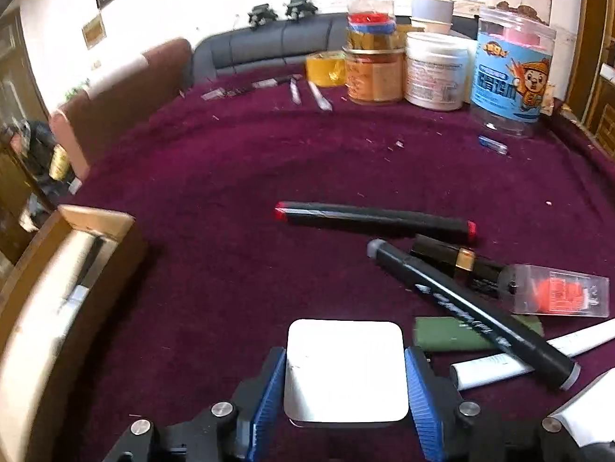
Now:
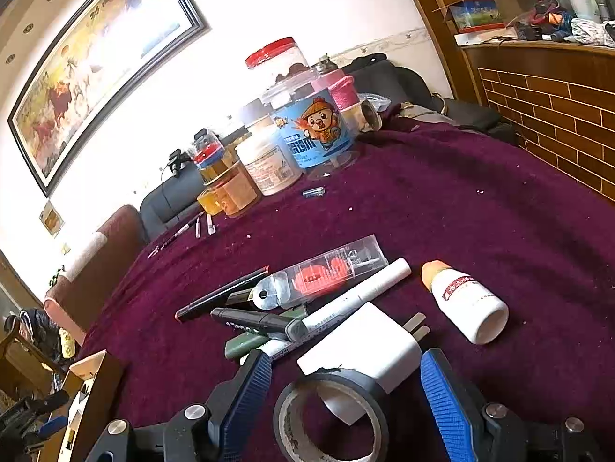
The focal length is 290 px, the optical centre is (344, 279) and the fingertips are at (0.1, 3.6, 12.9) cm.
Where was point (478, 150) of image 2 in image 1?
out of view
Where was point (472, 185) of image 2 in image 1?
out of view
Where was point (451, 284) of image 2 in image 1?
out of view
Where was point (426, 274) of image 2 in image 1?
out of view
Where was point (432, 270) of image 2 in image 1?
out of view
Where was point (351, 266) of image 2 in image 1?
[585, 301]
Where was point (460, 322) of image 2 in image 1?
out of view
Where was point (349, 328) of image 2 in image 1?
[608, 392]
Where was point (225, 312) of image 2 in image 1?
[419, 267]
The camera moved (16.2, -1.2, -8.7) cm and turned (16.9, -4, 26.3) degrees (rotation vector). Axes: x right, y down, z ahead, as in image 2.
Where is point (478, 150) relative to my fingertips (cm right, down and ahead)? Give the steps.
Same point in image 1: out of view, so can't triangulate
Depth by eye ≈ 24.6 cm
Right of the camera ≈ 13.4 cm
Down from the camera ≈ -12.8 cm
Offset = (right, down, depth) - fingertips = (13.4, -12.8, 24.6) - (0.1, 3.6, 12.9) = (13.3, -16.4, 11.7) cm
Between the fingers? no
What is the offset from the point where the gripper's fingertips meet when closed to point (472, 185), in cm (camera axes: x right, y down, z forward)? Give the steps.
Same point in image 1: out of view, so can't triangulate
Depth by eye ≈ 25.0 cm
Right of the camera ≈ 12.4 cm
Down from the camera ≈ -9.1 cm
Offset = (right, down, depth) - fingertips = (12.4, -9.1, 25.0) - (0.1, 3.6, 12.9) = (12.3, -12.7, 12.1) cm
Between the fingers? no
